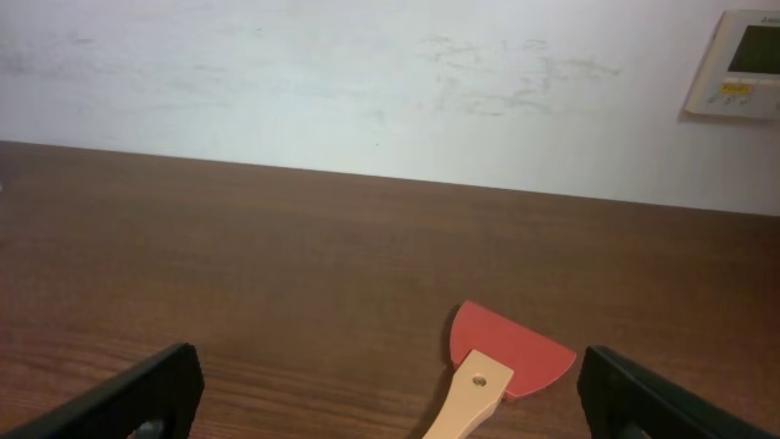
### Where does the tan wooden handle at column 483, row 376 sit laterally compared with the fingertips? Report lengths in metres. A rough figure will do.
right 0.07 metres

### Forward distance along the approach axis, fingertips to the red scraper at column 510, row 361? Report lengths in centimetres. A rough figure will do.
16 centimetres

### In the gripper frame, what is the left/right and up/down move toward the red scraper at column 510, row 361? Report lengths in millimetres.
right 94 millimetres, down 154 millimetres

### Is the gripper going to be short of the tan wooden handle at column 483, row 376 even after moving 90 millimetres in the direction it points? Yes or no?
yes

